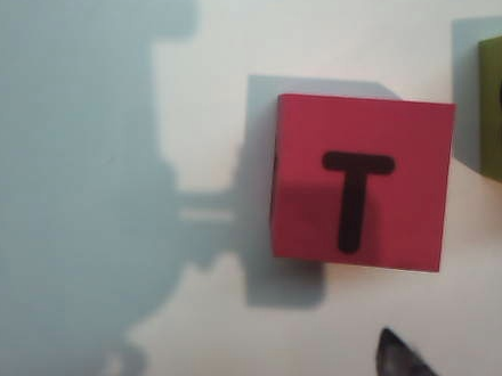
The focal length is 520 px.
Suppose a check flags an error unless the red block at (362, 164) sits right of the gripper from the camera's view. Would the check pass?
A: yes B: no
A: yes
If only the gripper can be moved, which way, left or right, should it go in the camera image to line up with the red block at (362, 164)?
A: right B: left
A: right
